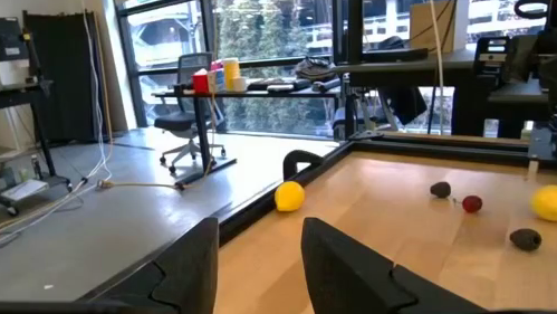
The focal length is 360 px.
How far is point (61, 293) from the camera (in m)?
1.582
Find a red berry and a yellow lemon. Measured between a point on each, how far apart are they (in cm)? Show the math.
Red berry: pixel (473, 201), depth ≈ 47.8 cm
Yellow lemon: pixel (289, 196), depth ≈ 52.0 cm
Difference in the image plane ≈ 24.0 cm
Depth difference = 52.0 - 47.8 = 4.2 cm
Straight-line distance = sqrt(difference in the image plane^2 + depth difference^2) = sqrt(24.0^2 + 4.2^2) = 24.4 cm
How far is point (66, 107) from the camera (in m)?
3.847
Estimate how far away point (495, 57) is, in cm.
50.1
